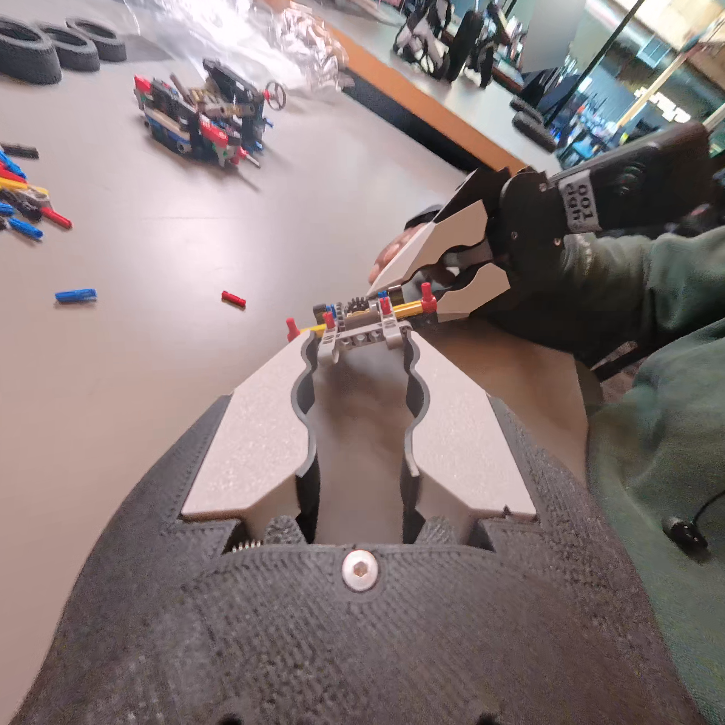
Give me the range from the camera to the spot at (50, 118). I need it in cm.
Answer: About 22.2 cm from the camera.
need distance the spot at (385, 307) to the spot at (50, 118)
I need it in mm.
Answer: Looks like 289 mm.
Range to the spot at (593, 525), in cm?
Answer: That's 6.0 cm.
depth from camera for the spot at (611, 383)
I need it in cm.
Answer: The depth is 174.4 cm.
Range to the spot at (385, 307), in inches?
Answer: Roughly 6.3 in.
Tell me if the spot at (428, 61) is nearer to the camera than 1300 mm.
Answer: yes
